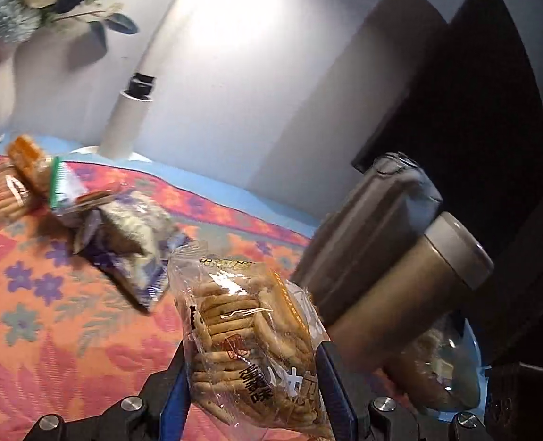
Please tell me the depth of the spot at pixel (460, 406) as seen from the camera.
The photo places the spot at pixel (460, 406) at a depth of 25.4 cm.
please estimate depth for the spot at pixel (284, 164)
In camera coordinates, the spot at pixel (284, 164) has a depth of 55.5 cm.
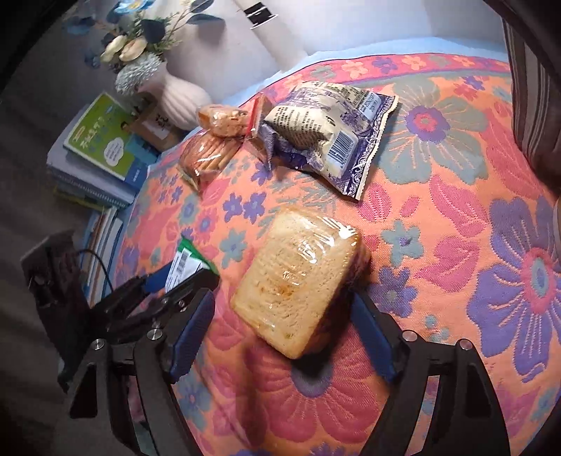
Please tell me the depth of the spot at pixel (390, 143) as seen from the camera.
The photo places the spot at pixel (390, 143) at a depth of 14.6 cm.
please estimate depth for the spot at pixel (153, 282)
In camera coordinates, the spot at pixel (153, 282) has a depth of 19.0 cm.
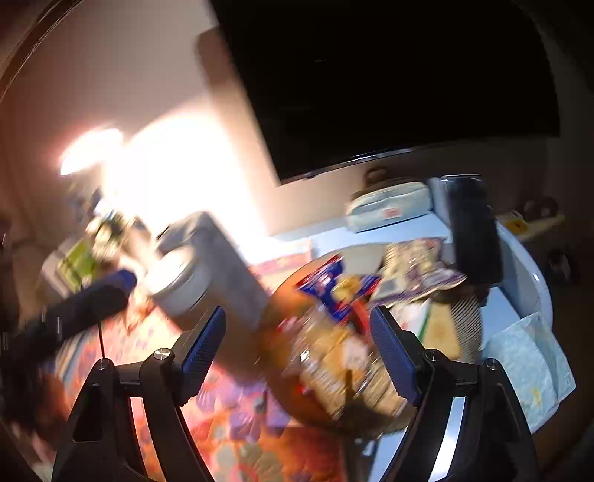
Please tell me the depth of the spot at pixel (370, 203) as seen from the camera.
The photo places the spot at pixel (370, 203) at a depth of 45.9 cm.
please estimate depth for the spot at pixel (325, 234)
In camera coordinates, the spot at pixel (325, 234) has a depth of 53.4 cm.
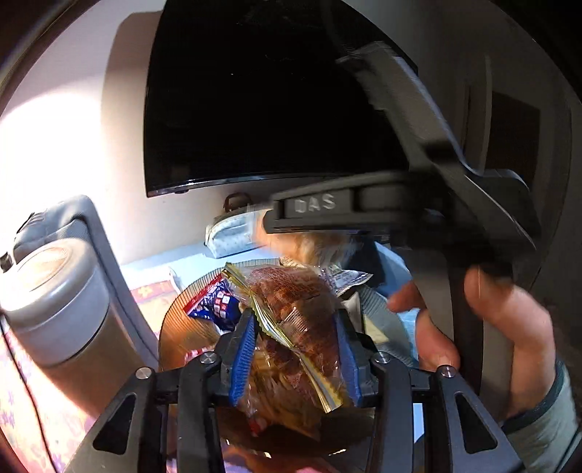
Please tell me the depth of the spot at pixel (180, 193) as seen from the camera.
The photo places the spot at pixel (180, 193) at a depth of 33.1 cm.
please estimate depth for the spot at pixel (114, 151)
In camera coordinates, the spot at pixel (114, 151) has a depth of 28.5 cm.
